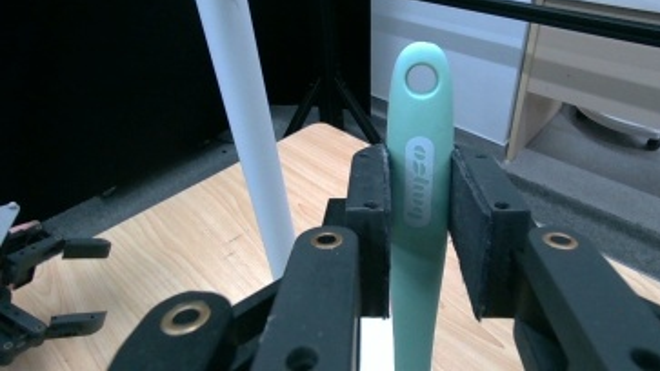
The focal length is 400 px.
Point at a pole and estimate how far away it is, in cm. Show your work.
Position in the image: (239, 106)
Endpoints: (224, 108), (266, 96)
Size in pixels = sqrt((266 - 224)^2 + (108 - 96)^2) = 44 px
Physical size ≈ 1.9 cm
Depth = focal length * physical size / size in pixels = 400 * 1.9 / 44 = 17.3 cm
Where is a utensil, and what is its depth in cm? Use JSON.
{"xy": [419, 199], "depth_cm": 10.5}
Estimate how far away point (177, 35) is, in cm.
139.6
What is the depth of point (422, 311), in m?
0.130
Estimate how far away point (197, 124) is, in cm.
160.0
